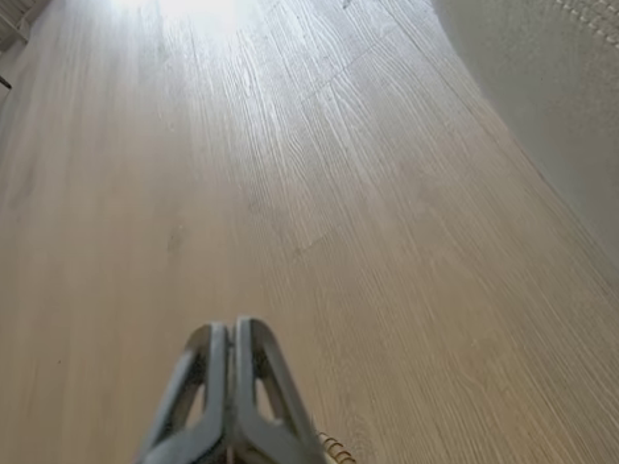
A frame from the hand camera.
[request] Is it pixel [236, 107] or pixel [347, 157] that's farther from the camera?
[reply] Pixel [236, 107].
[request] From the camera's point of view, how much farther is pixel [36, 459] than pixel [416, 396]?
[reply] 339 mm.
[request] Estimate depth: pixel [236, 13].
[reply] 1415 mm.
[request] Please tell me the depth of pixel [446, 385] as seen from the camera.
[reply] 607 mm.
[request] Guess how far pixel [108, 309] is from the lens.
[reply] 1058 mm.
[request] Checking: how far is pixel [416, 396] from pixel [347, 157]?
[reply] 368 mm.
